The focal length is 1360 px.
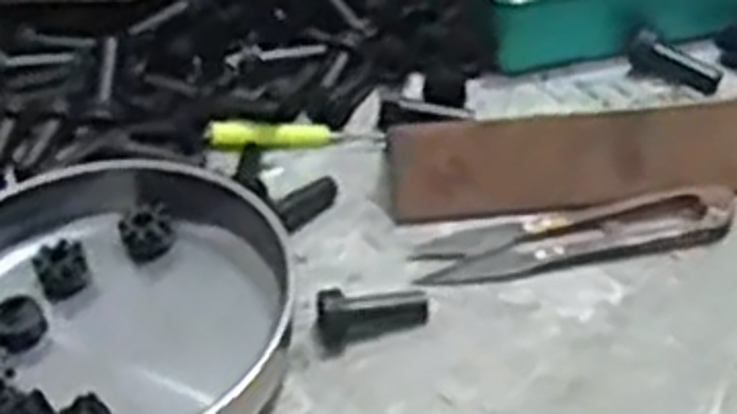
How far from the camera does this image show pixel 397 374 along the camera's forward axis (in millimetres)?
461

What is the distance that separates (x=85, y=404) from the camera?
1.461 ft

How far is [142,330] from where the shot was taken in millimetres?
509

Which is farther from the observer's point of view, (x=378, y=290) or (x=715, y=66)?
(x=715, y=66)

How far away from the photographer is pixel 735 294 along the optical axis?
480mm

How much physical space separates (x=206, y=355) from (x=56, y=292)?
0.059m

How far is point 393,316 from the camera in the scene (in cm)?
47.7

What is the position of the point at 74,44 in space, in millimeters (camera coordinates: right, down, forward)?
(-128, -71, 599)

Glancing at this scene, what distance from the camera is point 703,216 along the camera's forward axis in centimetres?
50.0

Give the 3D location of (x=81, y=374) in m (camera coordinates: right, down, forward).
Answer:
(-0.098, 0.057, 0.467)

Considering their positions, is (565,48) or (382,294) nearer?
(382,294)

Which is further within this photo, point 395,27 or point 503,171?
point 395,27

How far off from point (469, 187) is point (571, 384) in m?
0.096

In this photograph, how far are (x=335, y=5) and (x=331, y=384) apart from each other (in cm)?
20.3

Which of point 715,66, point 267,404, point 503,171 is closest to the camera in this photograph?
point 267,404

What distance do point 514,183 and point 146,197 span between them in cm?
13.8

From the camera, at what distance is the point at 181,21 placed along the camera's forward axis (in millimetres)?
595

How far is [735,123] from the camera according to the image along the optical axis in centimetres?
51.4

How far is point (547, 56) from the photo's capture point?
0.582 m

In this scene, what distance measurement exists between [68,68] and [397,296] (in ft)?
0.638

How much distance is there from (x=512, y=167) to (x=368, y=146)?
0.065m

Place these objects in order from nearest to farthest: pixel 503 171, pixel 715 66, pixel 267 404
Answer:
pixel 267 404 < pixel 503 171 < pixel 715 66

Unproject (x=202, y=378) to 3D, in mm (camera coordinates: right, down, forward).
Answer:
(-62, 64, 505)
